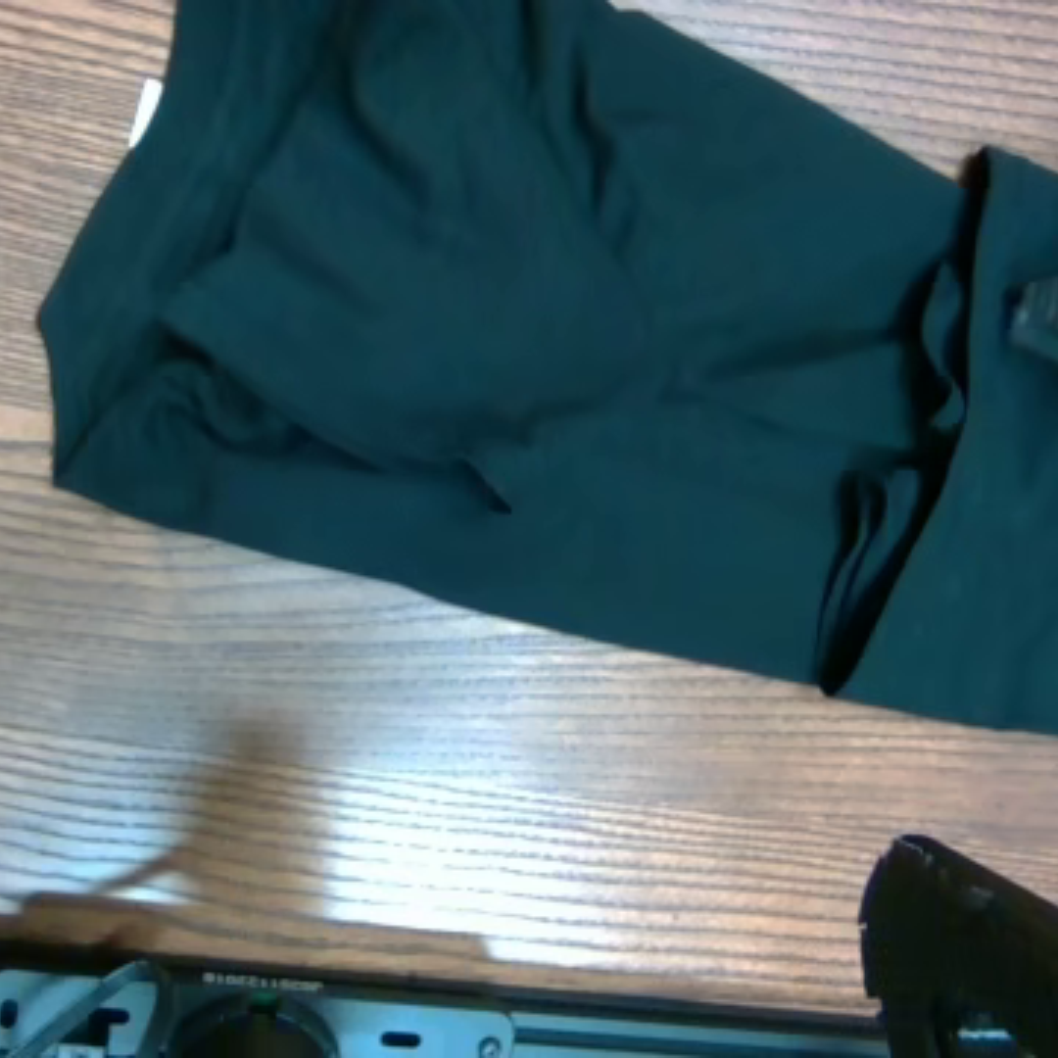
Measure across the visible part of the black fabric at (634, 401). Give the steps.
Real size ≈ 23.4 cm
Opposite edges: (577, 633), (721, 57)
Apparent size = √((721 − 577)² + (633 − 57)²) = 594 px
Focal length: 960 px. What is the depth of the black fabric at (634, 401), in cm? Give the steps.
Distance from the camera = focal length × real size / apparent size = 960 × 23.4 / 594 = 37.8 cm
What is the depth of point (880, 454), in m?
0.402
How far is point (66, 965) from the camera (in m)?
0.349
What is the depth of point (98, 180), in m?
0.349
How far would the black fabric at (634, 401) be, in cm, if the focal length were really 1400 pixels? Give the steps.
Distance from the camera = focal length × real size / apparent size = 1400 × 23.4 / 594 = 55.2 cm
